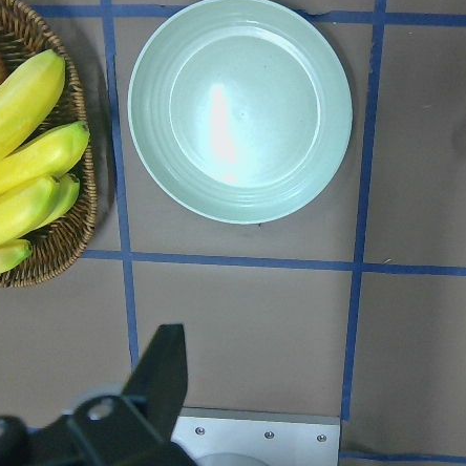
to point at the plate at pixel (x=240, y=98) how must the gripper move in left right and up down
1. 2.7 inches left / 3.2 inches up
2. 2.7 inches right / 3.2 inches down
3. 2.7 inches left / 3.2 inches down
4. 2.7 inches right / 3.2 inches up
1. 2.7 inches left / 3.2 inches up
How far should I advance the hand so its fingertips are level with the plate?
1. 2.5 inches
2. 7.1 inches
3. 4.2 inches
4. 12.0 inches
4. 12.0 inches
